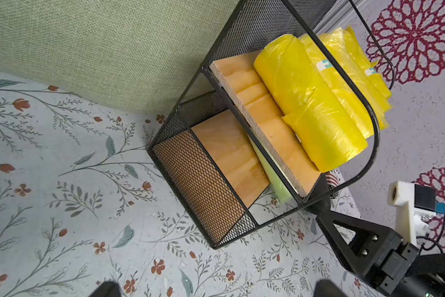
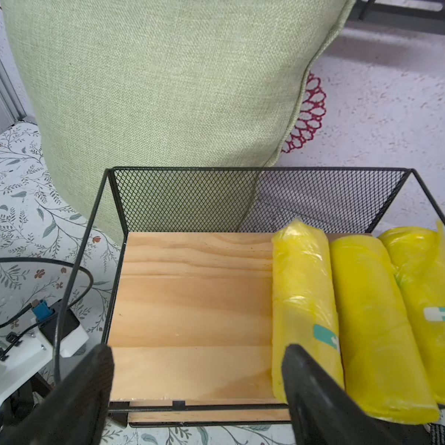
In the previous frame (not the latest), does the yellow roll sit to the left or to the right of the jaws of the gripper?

right

